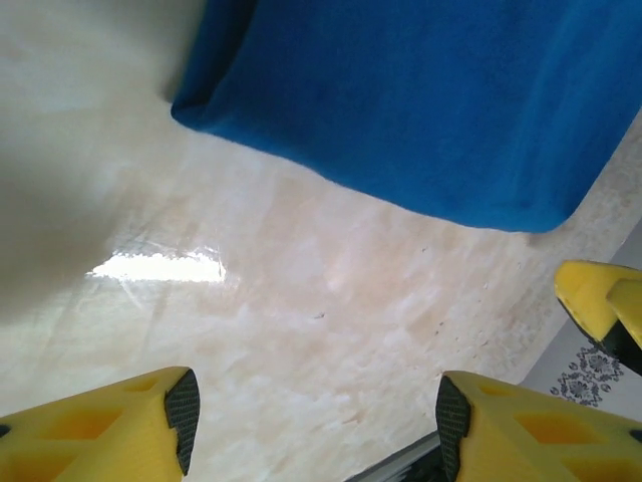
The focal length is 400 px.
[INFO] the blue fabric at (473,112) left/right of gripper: right
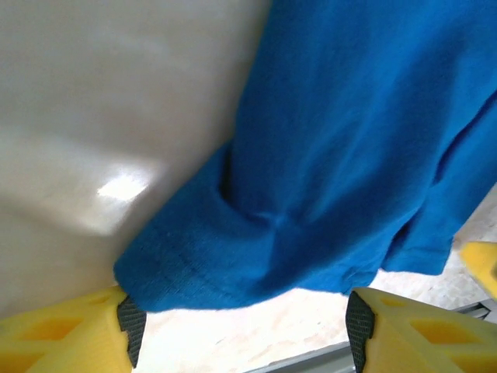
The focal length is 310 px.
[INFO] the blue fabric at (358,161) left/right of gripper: right
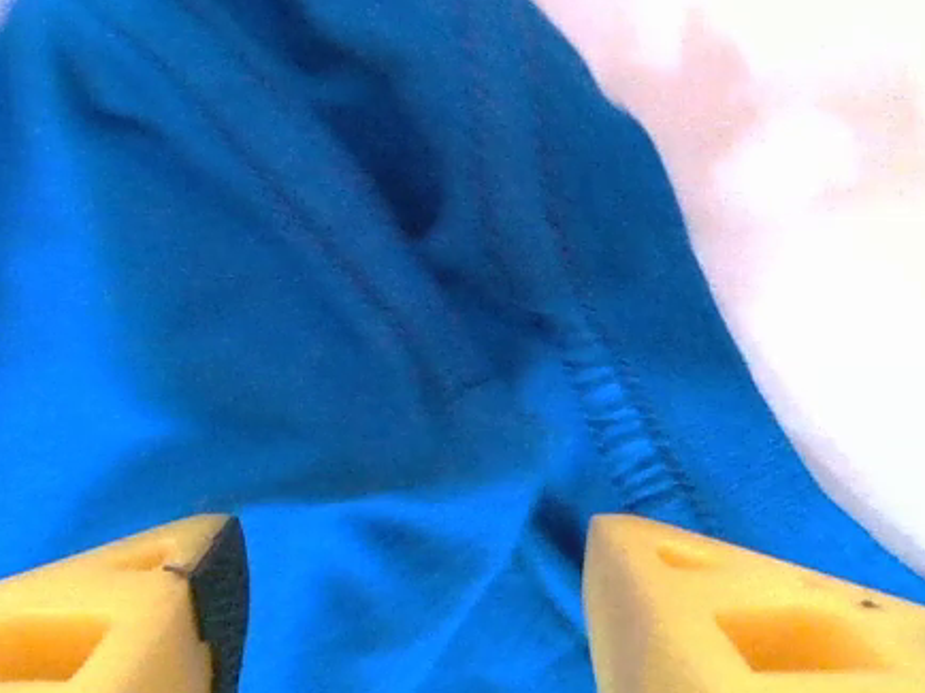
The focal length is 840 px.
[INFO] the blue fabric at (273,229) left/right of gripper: left
